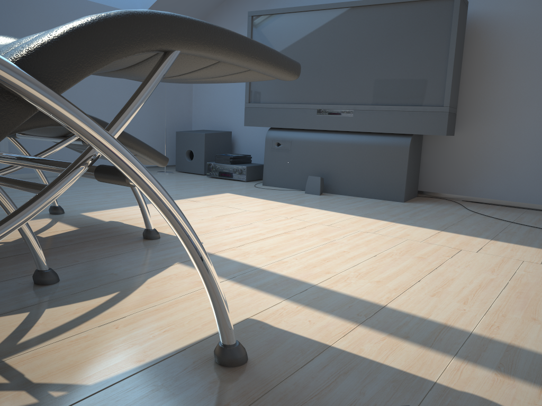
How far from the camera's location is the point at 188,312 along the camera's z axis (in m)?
1.29

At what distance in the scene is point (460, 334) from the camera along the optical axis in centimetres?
122

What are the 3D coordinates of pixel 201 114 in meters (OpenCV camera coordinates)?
(-0.76, -0.96, 5.12)

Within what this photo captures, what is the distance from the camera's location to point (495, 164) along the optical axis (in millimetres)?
3463

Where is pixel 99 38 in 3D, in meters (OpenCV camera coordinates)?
(-0.26, -0.25, 0.71)

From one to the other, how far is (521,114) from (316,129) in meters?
1.48

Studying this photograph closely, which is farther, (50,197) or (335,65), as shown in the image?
(335,65)

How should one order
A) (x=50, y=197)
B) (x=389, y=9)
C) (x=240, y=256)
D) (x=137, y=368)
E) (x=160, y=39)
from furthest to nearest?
(x=389, y=9) > (x=240, y=256) > (x=137, y=368) > (x=160, y=39) > (x=50, y=197)

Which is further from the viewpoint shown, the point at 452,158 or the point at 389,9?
the point at 452,158

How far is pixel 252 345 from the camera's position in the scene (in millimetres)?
1111

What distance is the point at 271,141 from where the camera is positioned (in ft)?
12.9

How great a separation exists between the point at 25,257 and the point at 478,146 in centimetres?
310

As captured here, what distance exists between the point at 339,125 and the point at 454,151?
3.00ft

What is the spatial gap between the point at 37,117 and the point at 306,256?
1115mm

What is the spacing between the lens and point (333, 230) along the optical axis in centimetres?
238

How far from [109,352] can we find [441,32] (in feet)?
9.94

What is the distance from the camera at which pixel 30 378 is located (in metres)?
0.93

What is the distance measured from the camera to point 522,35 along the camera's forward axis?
129 inches

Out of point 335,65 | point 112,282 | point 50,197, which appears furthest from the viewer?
point 335,65

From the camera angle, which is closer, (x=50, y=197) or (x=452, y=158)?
(x=50, y=197)

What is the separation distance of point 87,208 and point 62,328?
1637 mm

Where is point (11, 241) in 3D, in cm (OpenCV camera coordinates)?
(-106, 16, 192)

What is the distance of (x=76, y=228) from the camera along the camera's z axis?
86.3 inches
